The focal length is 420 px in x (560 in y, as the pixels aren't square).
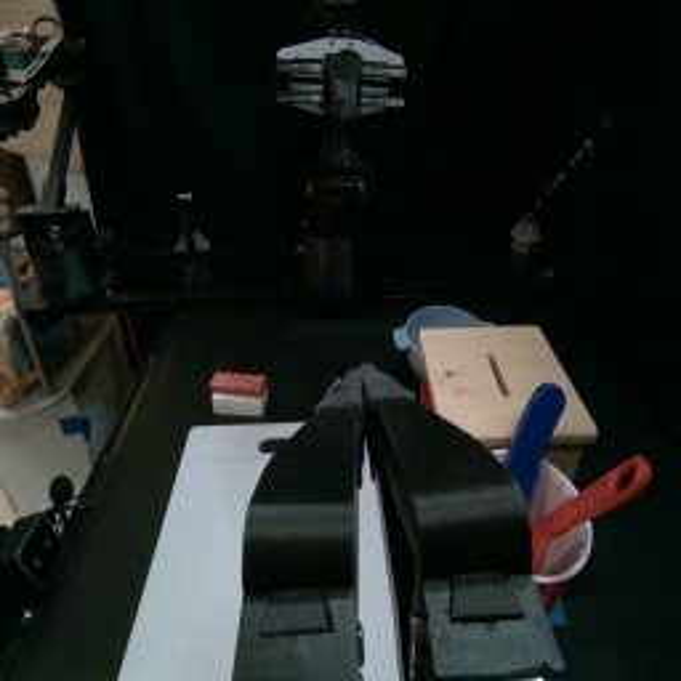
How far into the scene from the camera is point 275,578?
0.071 meters

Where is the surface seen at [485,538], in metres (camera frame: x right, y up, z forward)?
(0.024, -0.025, 0.071)

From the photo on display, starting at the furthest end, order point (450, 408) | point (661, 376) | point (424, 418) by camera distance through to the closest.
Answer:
point (661, 376) > point (450, 408) > point (424, 418)

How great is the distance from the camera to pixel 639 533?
0.438m

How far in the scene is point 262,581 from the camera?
7.1cm

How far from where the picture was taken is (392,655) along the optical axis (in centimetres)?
35.5

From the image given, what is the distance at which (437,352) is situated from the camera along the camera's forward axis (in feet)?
1.643

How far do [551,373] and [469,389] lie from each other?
0.103 meters

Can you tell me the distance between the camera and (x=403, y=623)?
0.102m

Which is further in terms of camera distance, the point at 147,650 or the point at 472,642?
the point at 147,650

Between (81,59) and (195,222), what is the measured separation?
11.15 inches

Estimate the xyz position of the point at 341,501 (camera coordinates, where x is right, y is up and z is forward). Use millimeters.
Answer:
(0, -22, 75)

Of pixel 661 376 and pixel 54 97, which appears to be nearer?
pixel 661 376

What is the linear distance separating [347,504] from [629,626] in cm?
42.8

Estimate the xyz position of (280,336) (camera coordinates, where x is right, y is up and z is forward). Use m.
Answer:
(-0.105, 0.006, 0.698)

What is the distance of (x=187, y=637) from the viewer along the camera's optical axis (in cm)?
36.4

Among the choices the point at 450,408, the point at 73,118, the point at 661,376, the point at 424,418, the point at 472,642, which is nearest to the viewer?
the point at 472,642

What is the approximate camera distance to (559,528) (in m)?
0.314

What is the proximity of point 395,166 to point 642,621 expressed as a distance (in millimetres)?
696

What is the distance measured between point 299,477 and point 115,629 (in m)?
0.390

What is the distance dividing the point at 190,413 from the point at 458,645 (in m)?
0.555

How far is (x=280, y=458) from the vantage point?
0.289 ft

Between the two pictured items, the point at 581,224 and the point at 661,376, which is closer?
the point at 661,376
